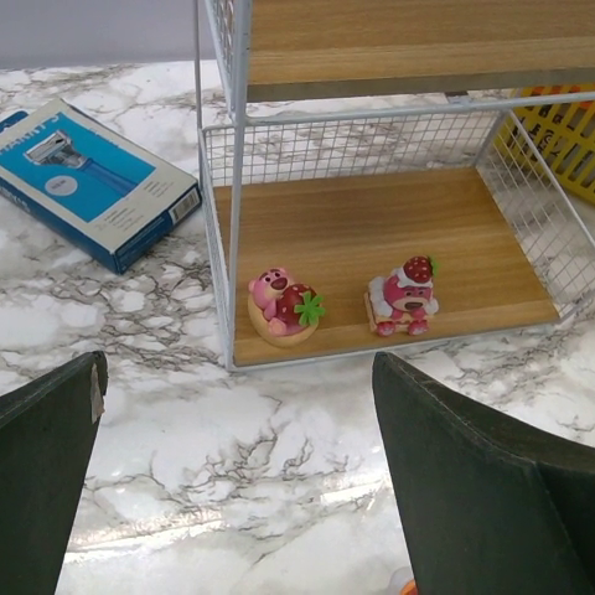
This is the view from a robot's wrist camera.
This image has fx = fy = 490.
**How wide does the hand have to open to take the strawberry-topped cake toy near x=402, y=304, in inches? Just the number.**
2.1

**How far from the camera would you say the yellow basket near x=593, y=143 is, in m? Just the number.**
0.465

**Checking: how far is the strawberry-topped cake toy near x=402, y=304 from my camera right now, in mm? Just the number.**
372

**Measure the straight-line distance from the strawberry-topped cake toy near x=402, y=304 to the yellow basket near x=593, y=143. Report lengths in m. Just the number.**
0.280

